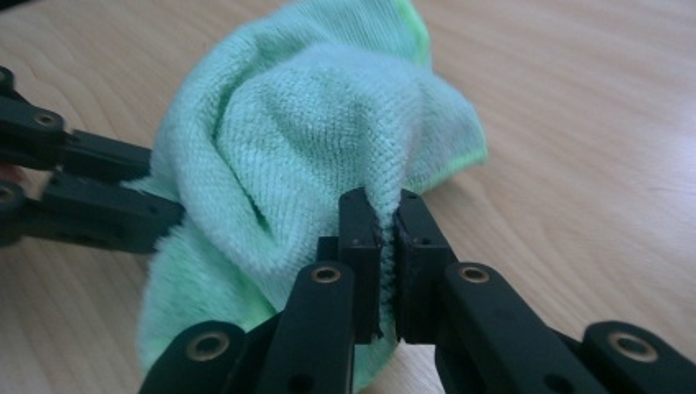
- What's the length of the vector from the cloth at [314, 123] to point [598, 130] in centimetres?
= 16.5
- What's the length of the vector from point [281, 279] to point [568, 56] in centimetres?
= 23.2
- What's the length of the vector from point [148, 247] to point [256, 133] in centimetres?
= 4.4
- What's the length of the vector from point [50, 288] to point [99, 18] in centimetres?
= 24.7
- How far does the cloth at [314, 123] lie from the point of view of this shot in centimetres?
= 9.8
- What's the depth to point [256, 133] in centimetres?
= 10.0
- How far does point [148, 247] lie from the point of view of this shot in centimetres?
= 9.9
- Which is the far one, point [568, 56] or point [50, 288]?
= point [568, 56]
